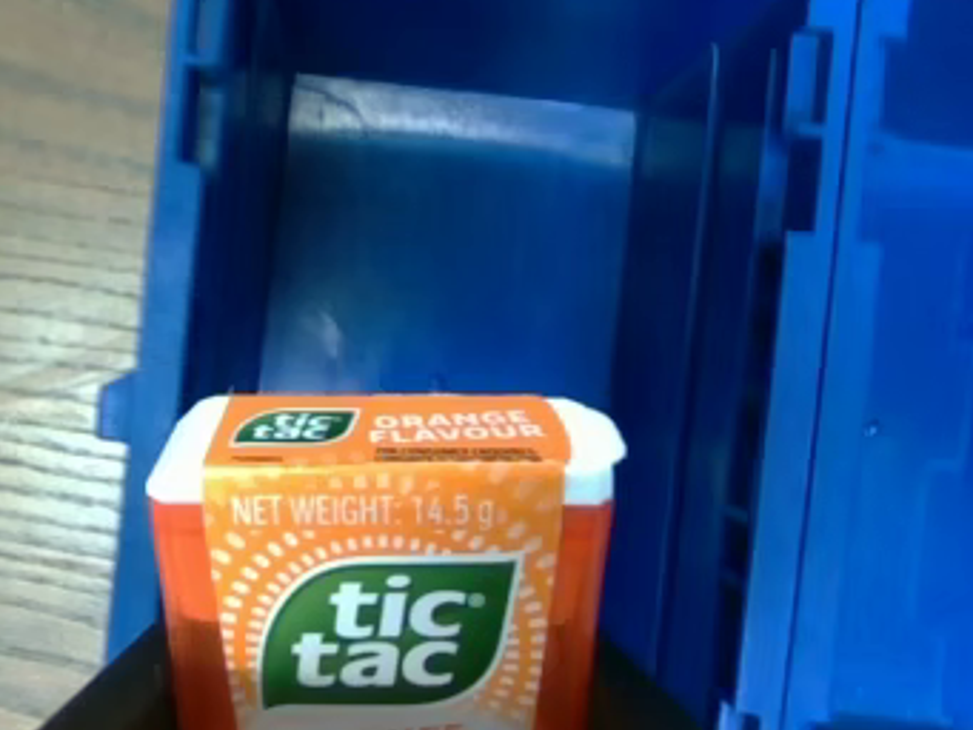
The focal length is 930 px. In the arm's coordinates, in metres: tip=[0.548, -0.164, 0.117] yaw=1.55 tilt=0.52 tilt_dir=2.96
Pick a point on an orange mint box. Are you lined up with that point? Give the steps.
Orange mint box: pixel (392, 568)
Spot straight below the gripper: (364, 678)
Error right in the image ≈ 0.001 m
Error up in the image ≈ 0.017 m
Image right, in the arm's axes = (cos(yaw), sin(yaw)) = (cos(1.55), sin(1.55)) = (0.021, 1.000)
Image up, in the arm's axes = (-sin(yaw), cos(yaw)) = (-1.000, 0.021)
Move = error right × image right + error up × image up = 0.001 × (0.021, 1.000) + 0.017 × (-1.000, 0.021) = (-0.017, 0.001) m
New position = tip + move = (0.548, -0.164) + (-0.017, 0.001) = (0.531, -0.163) m
Length of the move = √((-0.017)² + 0.001²) = 0.017 m
Lined up (within 0.02 m)? 0.017 < 0.02, so yes
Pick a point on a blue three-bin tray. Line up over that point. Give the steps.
Blue three-bin tray: pixel (218, 161)
Spot straight below the gripper: (364, 678)
Error right in the image ≈ -0.022 m
Error up in the image ≈ 0.064 m
Image right, in the arm's axes = (cos(yaw), sin(yaw)) = (cos(1.55), sin(1.55)) = (0.021, 1.000)
Image up, in the arm's axes = (-sin(yaw), cos(yaw)) = (-1.000, 0.021)
Move = error right × image right + error up × image up = -0.022 × (0.021, 1.000) + 0.064 × (-1.000, 0.021) = (-0.064, -0.021) m
New position = tip + move = (0.548, -0.164) + (-0.064, -0.021) = (0.484, -0.185) m
Length of the move = √((-0.064)² + (-0.021)²) = 0.067 m
Lined up before the move (within 0.02 m)? 0.067 ≥ 0.02, so no
